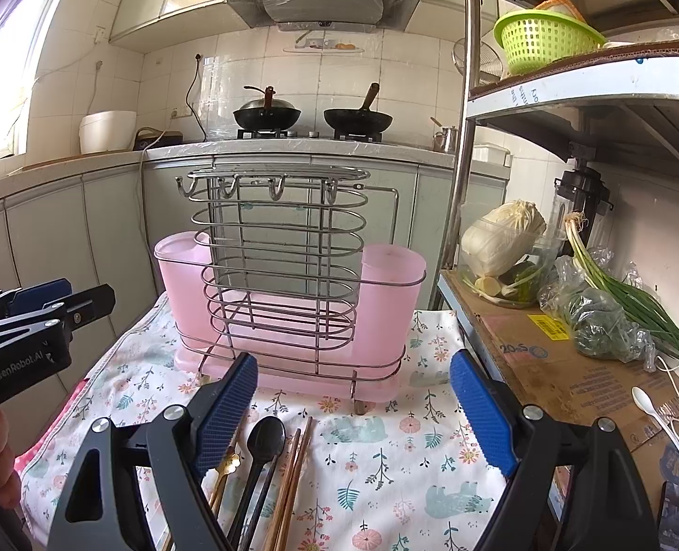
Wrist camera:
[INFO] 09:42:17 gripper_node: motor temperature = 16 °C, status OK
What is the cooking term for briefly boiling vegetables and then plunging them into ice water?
Blanching
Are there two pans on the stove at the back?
Yes, two dark pans are sitting on the stove.
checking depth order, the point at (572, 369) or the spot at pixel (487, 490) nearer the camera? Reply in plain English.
The spot at pixel (487, 490), by the look of it.
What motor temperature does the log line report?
16 °C
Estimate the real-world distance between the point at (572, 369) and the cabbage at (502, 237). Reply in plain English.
0.260 meters or so.
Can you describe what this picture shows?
A gripper reaches toward a wire rack with pink plastic holders on a floral cloth in a kitchen, with utensils in front and vegetables on a shelf to the right.
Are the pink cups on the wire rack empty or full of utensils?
They look empty.
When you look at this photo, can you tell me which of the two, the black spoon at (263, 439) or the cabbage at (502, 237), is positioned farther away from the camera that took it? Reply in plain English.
That would be the cabbage.
